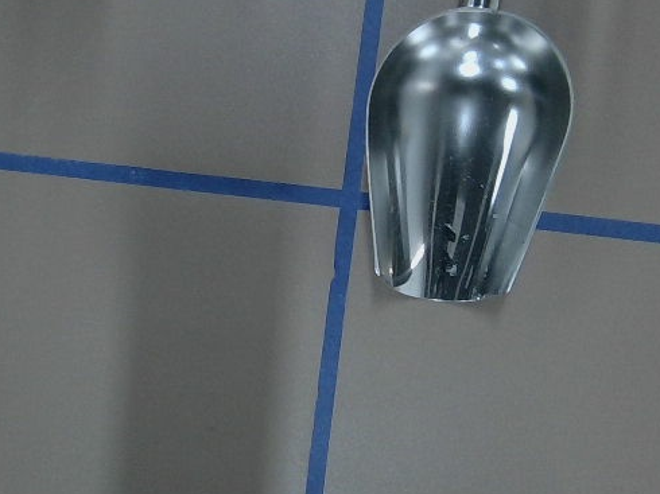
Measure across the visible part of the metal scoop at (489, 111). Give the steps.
Real span ≈ 9.9 cm
Edges: (367, 111), (571, 111)
Span in pixels = 571 - 367 = 204 px
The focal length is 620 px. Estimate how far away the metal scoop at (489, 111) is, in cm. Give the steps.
Depth = focal length · real span / span in pixels = 620 · 9.9 / 204 = 30.1 cm
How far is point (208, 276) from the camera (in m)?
0.352
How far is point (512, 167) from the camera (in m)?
0.307
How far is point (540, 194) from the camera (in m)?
0.311
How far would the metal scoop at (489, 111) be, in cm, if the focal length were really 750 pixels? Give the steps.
Depth = focal length · real span / span in pixels = 750 · 9.9 / 204 = 36.4 cm
